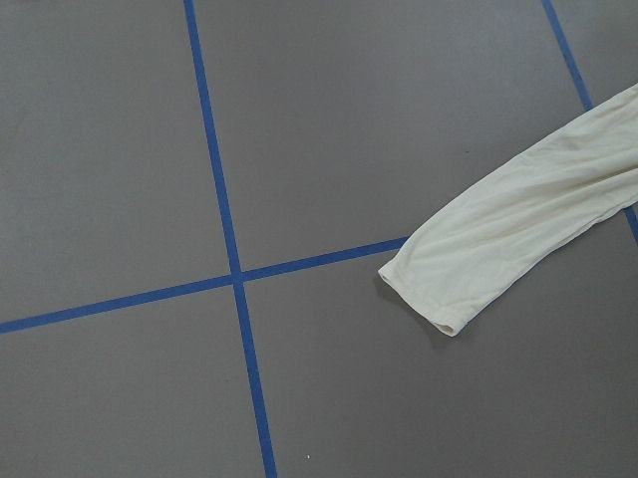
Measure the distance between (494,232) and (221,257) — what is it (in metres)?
0.27

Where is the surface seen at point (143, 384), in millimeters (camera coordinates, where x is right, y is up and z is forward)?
(-164, -134, 432)

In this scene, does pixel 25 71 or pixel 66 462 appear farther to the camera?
pixel 25 71

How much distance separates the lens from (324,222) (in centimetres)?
46.9

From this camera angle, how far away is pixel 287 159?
19.09 inches

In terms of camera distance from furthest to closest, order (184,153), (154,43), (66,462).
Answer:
(154,43) > (184,153) > (66,462)

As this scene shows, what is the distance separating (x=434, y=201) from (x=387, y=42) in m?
0.19

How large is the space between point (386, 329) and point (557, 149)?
0.26 meters

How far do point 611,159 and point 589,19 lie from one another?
0.572 ft

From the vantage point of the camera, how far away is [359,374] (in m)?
0.43

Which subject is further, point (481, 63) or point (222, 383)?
point (481, 63)

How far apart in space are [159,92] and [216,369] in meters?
0.30

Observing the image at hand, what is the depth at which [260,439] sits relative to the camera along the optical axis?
1.379ft

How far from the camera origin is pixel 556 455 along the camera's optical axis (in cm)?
41.6

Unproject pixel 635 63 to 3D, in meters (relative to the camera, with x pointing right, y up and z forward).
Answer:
(0.350, 0.198, 0.510)

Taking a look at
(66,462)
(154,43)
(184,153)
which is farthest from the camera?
(154,43)

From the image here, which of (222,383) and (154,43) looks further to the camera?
(154,43)

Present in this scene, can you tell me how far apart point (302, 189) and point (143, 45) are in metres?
0.25

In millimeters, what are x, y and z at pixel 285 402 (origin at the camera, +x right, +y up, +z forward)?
(-31, -149, 428)

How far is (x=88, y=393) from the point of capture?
1.411 feet

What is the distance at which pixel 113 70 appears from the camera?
20.10 inches

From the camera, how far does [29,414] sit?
0.43 meters

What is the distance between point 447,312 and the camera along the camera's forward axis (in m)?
0.44
